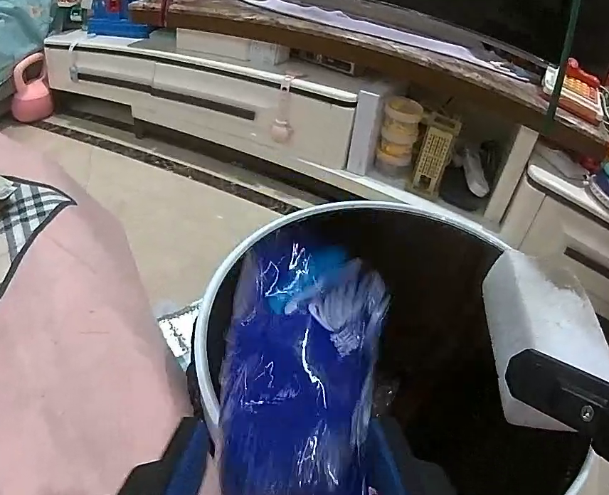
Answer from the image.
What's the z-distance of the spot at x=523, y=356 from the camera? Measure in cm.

13.8 centimeters, roughly.

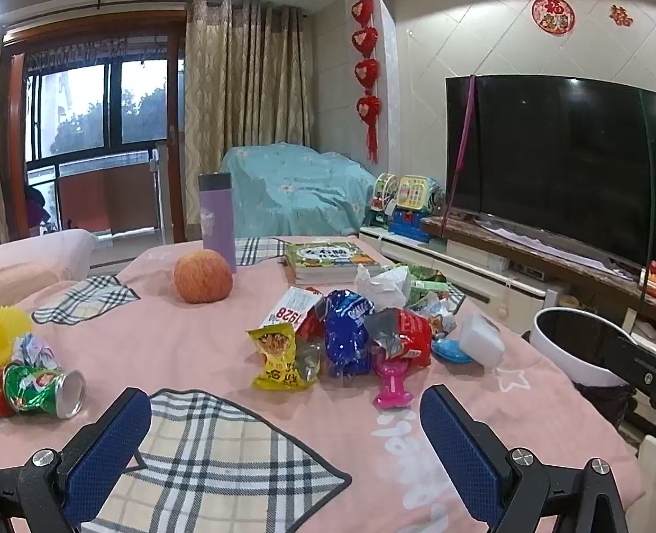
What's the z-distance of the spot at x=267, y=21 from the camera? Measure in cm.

217.8 centimeters, roughly.

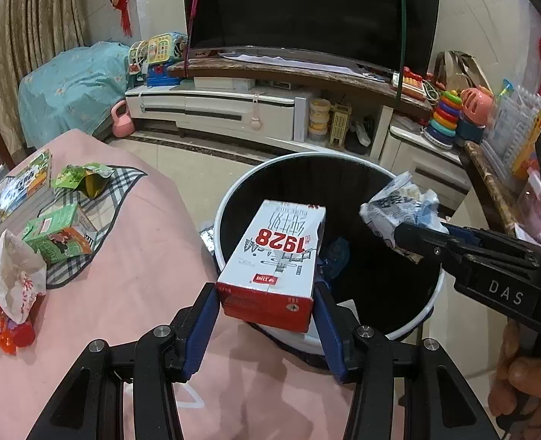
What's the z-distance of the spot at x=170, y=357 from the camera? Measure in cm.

6.3 centimeters, roughly.

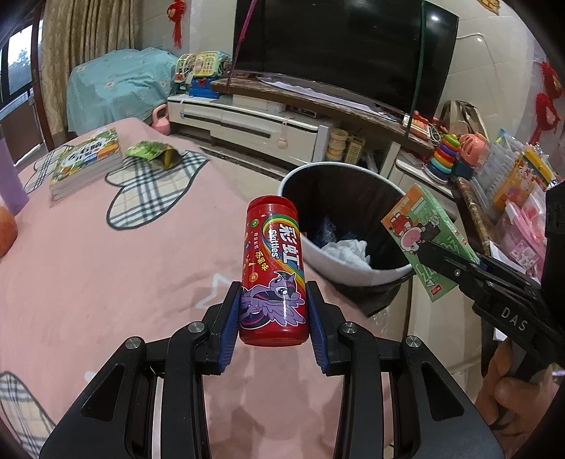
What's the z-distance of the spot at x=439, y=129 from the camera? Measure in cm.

76.6 centimeters, roughly.

